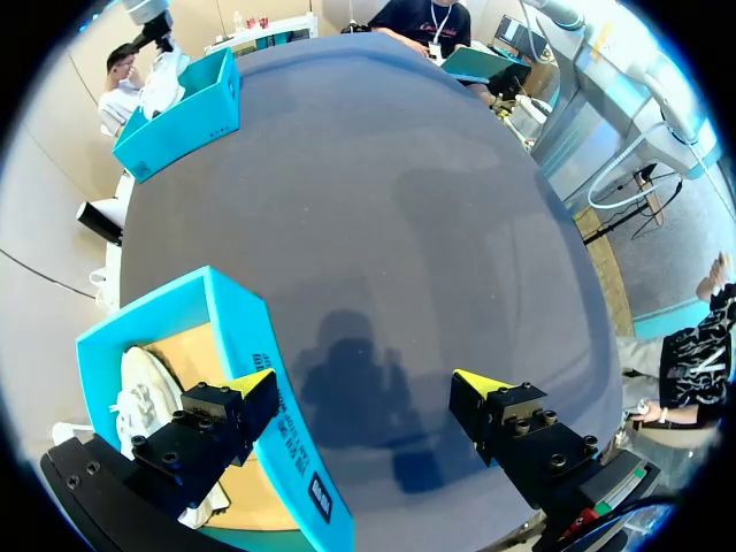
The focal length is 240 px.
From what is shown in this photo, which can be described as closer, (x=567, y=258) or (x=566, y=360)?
(x=566, y=360)

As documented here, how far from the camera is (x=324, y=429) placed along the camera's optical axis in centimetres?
27.3

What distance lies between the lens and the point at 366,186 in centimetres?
37.7

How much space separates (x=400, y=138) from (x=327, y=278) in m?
0.315

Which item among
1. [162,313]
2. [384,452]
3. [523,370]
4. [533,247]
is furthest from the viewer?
[533,247]

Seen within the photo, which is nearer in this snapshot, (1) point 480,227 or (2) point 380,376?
(2) point 380,376

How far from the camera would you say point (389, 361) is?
0.303 meters

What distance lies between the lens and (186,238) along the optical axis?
0.338 metres

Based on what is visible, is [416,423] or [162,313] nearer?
[162,313]

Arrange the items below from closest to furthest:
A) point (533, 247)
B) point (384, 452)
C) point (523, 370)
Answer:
1. point (384, 452)
2. point (523, 370)
3. point (533, 247)

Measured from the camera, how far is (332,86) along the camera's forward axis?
472mm

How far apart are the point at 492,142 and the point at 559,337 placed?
44.0 cm

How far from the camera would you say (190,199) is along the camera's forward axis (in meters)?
0.361

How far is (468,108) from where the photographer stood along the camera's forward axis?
47.5 cm

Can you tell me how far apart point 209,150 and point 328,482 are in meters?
0.649

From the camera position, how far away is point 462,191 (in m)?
0.387

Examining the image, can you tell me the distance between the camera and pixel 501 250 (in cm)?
35.9

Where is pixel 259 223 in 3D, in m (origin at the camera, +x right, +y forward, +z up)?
(-0.167, 0.350, 0.091)

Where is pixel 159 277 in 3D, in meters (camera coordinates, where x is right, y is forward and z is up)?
(-0.365, 0.315, 0.007)

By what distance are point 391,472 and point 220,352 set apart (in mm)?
272

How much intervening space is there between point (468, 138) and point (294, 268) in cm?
45.2

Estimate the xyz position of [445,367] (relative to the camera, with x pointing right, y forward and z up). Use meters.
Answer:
(0.108, 0.304, -0.117)

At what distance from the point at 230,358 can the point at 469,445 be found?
33.1 centimetres
